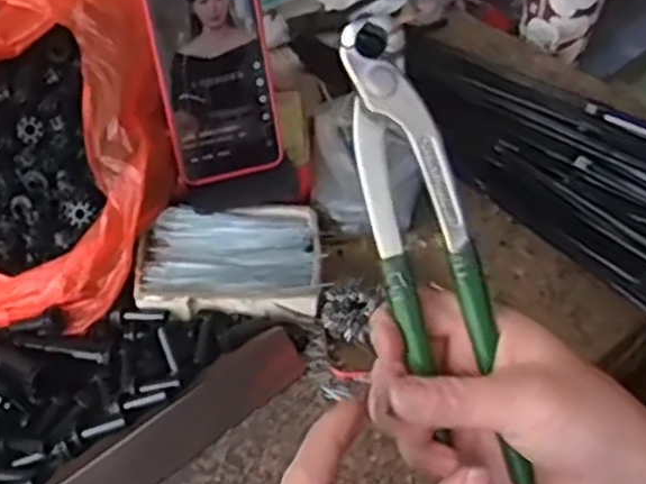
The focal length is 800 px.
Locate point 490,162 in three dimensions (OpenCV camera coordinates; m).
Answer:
(0.128, -0.061, 0.643)

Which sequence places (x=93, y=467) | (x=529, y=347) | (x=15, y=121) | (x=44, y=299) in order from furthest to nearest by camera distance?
(x=15, y=121) > (x=44, y=299) > (x=93, y=467) > (x=529, y=347)

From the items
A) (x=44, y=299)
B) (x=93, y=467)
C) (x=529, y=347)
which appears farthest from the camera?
(x=44, y=299)

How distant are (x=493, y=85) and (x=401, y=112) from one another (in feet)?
1.320

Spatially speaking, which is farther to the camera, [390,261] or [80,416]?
[80,416]

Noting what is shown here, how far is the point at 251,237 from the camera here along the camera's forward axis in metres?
0.580

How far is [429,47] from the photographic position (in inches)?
28.52

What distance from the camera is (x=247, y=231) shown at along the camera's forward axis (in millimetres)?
582

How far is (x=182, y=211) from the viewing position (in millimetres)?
581

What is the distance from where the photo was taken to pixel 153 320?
529 mm

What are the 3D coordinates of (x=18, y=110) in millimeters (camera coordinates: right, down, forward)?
(-226, -98, 578)

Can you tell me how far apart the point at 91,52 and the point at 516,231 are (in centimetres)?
34.1

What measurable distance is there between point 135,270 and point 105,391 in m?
0.085

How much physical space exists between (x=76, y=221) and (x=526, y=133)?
34.6 cm

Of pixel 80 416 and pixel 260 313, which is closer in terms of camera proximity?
pixel 80 416

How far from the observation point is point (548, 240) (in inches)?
24.29

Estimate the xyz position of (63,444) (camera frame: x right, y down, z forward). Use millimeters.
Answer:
(-160, 125, 481)

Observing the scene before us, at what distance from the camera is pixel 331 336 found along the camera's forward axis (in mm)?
549

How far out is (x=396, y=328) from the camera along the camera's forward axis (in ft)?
1.083

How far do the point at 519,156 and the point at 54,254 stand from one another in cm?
35.6

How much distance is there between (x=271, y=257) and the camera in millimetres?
572

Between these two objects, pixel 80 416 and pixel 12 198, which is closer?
pixel 80 416

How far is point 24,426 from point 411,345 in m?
0.283
